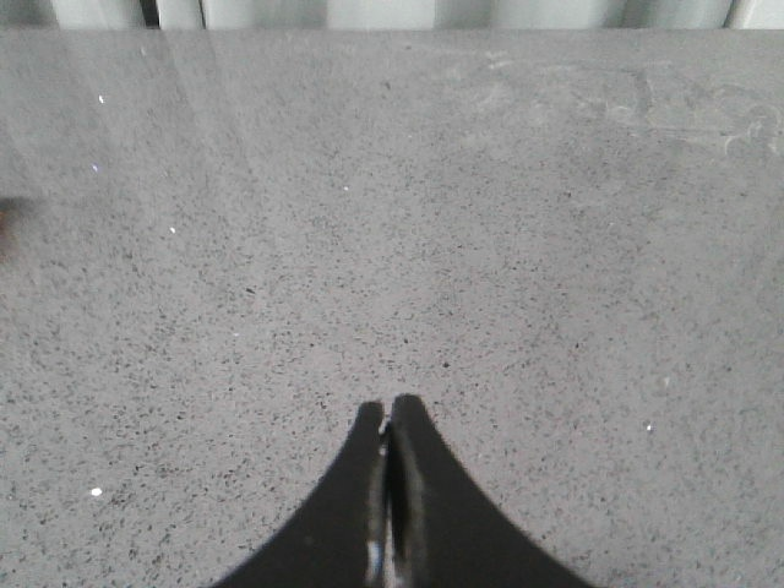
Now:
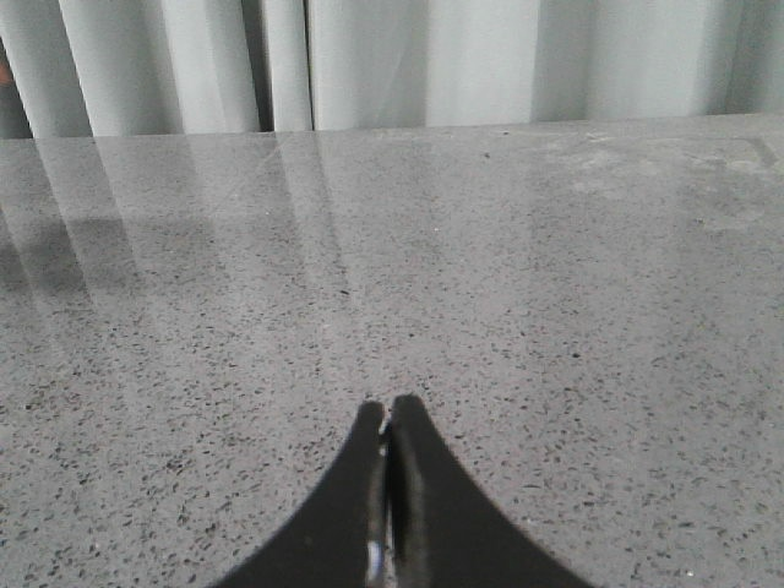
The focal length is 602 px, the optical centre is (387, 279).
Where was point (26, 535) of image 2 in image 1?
[5, 577]
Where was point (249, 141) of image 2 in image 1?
[134, 46]
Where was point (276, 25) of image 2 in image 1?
out of view
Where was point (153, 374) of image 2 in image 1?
[81, 399]
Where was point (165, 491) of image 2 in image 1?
[113, 528]
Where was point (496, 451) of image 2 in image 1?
hidden
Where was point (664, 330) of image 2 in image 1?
[518, 335]
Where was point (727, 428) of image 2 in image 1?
[547, 440]
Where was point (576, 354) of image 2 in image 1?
[446, 365]
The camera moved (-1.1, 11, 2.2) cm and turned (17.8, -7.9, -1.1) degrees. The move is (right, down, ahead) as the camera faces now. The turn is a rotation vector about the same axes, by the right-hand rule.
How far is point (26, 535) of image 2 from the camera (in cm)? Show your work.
In image 1: (5, 577)
Lens distortion: small
Corrected for the turn = (5, 577) rotated by (-17.8, 7.9, 1.1) degrees = (34, 812)
Parallax in y = 812 − 535 = 277 px
Pixels from centre = 812 − 279 = 533 px
Depth = (focal length × move down − pixels from centre × move ahead) ÷ parallax = (602 × 11 − 533 × 2.2) ÷ 277 = (6622 − 1172.6) ÷ 277 = 5449.4 ÷ 277 = 19.7 cm
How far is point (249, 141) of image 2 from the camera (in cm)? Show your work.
In image 1: (134, 46)
Lens distortion: small
Corrected for the turn = (134, 46) rotated by (-17.8, 7.9, 1.1) degrees = (242, 246)
Parallax in y = 246 − 141 = 105 px
Pixels from centre = 246 − 279 = -33 px
Depth = (focal length × move down − pixels from centre × move ahead) ÷ parallax = (602 × 11 − (-33) × 2.2) ÷ 105 = (6622 − (-72.6)) ÷ 105 = 6694.6 ÷ 105 = 63.8 cm
